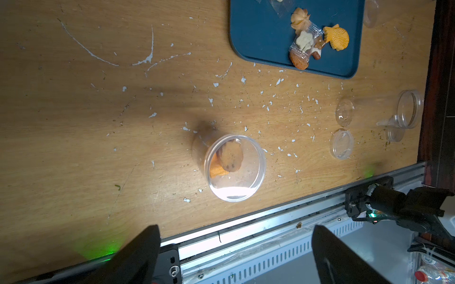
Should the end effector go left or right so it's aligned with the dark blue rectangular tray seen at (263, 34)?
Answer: Right
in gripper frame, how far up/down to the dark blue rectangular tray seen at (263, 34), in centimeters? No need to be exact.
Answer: 12 cm up
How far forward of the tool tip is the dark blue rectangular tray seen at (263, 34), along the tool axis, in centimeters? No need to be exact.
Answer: Approximately 27 cm
